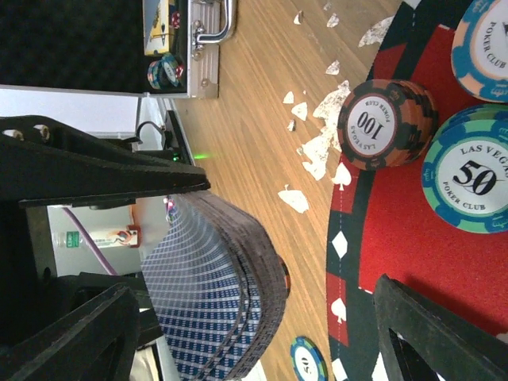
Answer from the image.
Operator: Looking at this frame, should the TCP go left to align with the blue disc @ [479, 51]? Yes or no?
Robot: no
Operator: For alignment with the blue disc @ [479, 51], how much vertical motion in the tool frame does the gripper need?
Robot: Approximately 6.8 cm up.
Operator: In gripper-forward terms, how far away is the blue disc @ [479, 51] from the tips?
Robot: 4.0 cm more.
